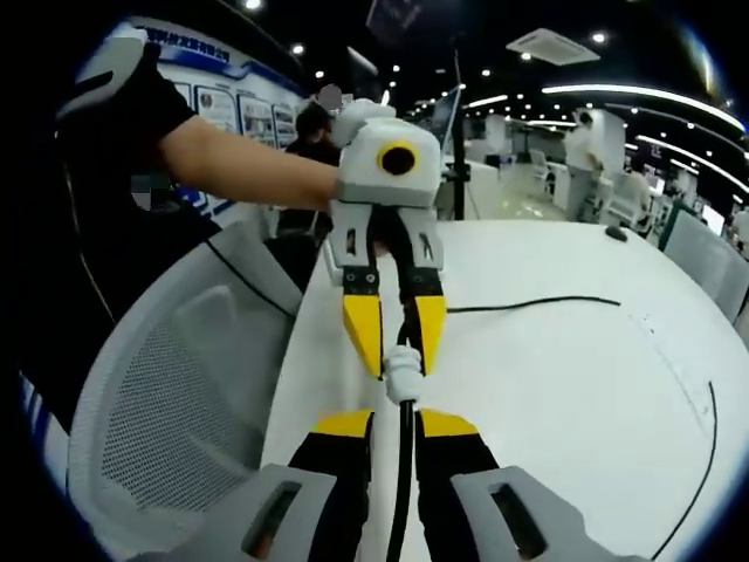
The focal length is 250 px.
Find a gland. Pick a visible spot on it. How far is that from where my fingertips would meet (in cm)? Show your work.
Where the fingertips would meet: at (390, 403), depth: about 12.5 cm
Gland: at (402, 371), depth: about 12.4 cm
Ahead = object depth - fingertip depth = 12.4 - 12.5 = -0.1 cm
Right of the fingertips: about 0.6 cm
Down from the fingertips: about -2.0 cm
Straight-line distance = sqrt(ahead^2 + right^2 + down^2) = sqrt((-0.1)^2 + 0.6^2 + (-2.0)^2) = 2.1 cm
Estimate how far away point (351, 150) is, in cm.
16.0
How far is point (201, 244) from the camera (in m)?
0.266
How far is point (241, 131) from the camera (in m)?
1.800
